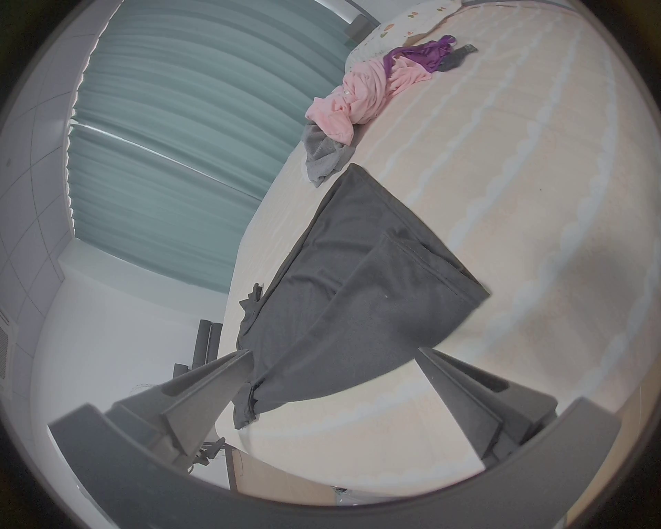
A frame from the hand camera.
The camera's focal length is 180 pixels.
Find the distance between the surface at [220, 226] and the camera. Answer in metres.
1.705

Between the surface at [220, 226] and the surface at [299, 104], how far is it? Answer in metres.
1.398

What's the depth to the surface at [229, 112]? Answer in metres.
0.980

Estimate the distance from the camera to the surface at [423, 169]. Answer in metres.
0.183

